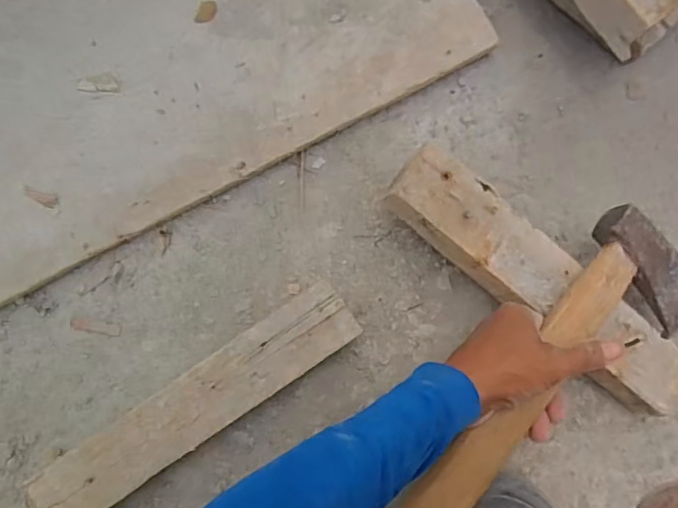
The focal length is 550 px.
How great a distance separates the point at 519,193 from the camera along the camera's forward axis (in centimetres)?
54.4

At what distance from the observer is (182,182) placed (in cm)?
49.6

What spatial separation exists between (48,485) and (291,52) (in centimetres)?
43.2

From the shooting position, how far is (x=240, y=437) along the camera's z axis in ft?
1.53

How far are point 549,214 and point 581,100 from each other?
4.49 inches

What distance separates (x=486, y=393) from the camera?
381mm

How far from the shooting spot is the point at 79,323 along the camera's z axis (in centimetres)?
47.2

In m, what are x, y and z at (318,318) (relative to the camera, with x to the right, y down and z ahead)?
(-0.019, 0.056, 0.462)

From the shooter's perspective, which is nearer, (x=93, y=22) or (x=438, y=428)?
(x=438, y=428)

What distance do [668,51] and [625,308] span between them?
259 millimetres

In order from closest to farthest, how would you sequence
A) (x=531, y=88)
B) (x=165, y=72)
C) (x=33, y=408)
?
(x=33, y=408) → (x=165, y=72) → (x=531, y=88)

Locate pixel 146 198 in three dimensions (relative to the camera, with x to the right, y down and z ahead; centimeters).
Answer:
(-17.6, -4.9, 49.1)

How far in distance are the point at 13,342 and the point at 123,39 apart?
0.966 feet

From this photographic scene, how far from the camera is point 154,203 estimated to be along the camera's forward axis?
1.616ft

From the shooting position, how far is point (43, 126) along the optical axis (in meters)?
0.48

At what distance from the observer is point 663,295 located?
485 millimetres

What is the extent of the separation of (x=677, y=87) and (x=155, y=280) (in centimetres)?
52.0

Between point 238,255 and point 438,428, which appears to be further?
point 238,255

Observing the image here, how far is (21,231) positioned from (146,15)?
0.748 ft

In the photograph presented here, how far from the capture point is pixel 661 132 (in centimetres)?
56.8

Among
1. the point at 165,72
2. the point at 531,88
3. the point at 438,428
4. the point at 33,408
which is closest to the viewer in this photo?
the point at 438,428

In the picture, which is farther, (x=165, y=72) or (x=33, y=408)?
(x=165, y=72)

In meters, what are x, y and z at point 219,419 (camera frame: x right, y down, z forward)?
(-0.100, 0.138, 0.437)
